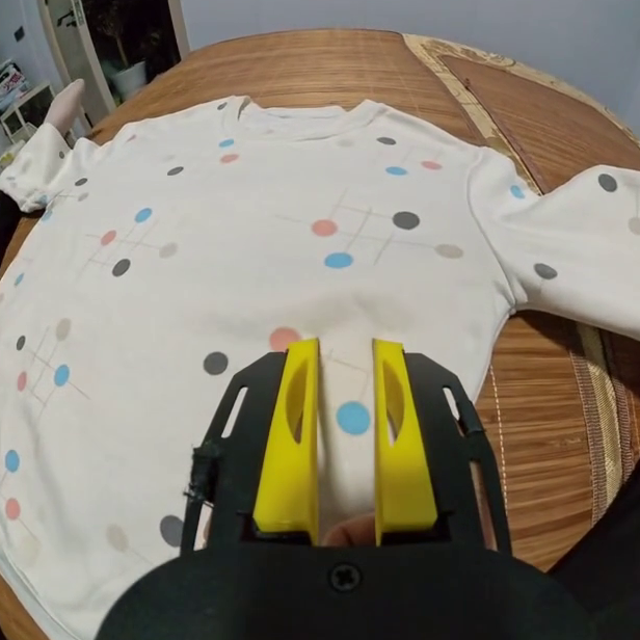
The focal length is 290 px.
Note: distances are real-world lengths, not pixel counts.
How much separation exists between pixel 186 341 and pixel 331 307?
0.343 ft

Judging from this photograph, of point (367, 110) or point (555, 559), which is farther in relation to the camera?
point (367, 110)

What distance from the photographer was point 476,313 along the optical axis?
17.8 cm

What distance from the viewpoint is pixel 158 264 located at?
9.20 inches

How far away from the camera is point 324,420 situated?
0.523 ft

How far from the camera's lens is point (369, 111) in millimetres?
334

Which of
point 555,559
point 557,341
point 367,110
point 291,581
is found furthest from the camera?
point 367,110

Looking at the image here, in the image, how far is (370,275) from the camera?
207 millimetres

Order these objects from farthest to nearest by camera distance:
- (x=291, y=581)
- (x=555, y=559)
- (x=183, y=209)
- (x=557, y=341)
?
(x=183, y=209) → (x=557, y=341) → (x=555, y=559) → (x=291, y=581)

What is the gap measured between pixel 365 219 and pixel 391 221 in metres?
0.022

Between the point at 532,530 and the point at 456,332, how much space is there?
142mm

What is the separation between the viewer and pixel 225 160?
0.307 meters

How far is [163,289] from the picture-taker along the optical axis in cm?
21.9

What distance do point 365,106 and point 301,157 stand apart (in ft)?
0.455

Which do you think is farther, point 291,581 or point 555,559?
point 555,559

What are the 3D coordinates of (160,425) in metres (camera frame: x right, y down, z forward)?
(-0.105, 0.064, 0.165)

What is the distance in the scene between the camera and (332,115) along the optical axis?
35.0cm

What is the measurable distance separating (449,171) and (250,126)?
10.61 inches

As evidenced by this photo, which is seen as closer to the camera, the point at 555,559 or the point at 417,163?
the point at 555,559

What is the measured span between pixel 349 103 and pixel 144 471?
510 millimetres

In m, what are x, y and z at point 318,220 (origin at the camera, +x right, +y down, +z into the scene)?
(-0.002, -0.084, 0.241)

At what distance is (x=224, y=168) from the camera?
297mm

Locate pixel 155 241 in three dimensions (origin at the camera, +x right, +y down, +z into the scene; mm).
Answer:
(-155, -76, 249)
